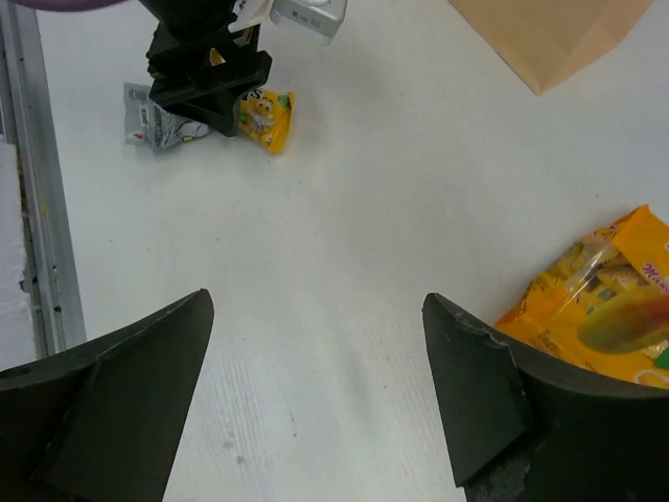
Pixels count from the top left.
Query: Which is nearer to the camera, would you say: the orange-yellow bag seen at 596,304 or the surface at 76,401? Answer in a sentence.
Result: Of the orange-yellow bag seen at 596,304 and the surface at 76,401, the camera is closer to the surface at 76,401.
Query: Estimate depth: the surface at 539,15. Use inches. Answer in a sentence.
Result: The z-distance from the camera to the surface at 539,15 is 13.8 in.
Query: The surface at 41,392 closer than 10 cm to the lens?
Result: yes
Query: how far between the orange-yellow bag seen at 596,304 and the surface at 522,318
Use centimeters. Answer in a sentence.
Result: The 3D distance between the orange-yellow bag seen at 596,304 and the surface at 522,318 comes to 6.0 cm.
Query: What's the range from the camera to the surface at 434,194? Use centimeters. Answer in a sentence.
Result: In this image, the depth of the surface at 434,194 is roughly 38.6 cm.
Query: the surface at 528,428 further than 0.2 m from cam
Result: no
